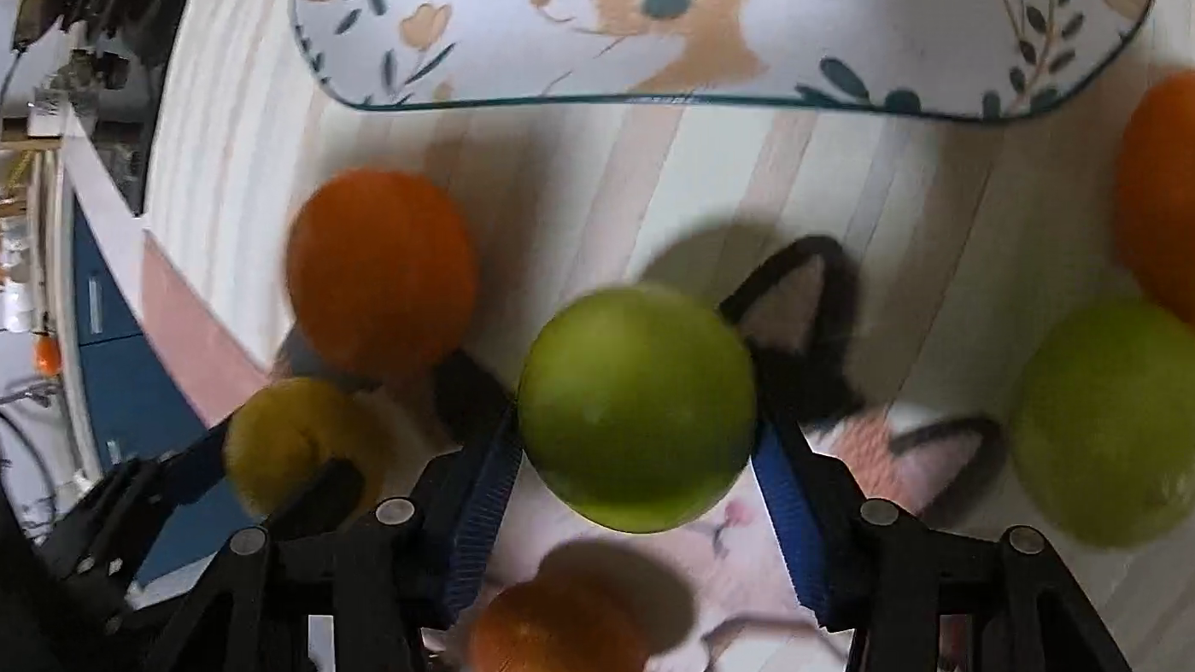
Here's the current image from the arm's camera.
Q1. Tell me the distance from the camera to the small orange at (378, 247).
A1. about 12.1 cm

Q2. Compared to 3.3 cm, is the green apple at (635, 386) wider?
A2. yes

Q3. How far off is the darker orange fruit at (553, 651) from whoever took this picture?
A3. about 11.9 cm

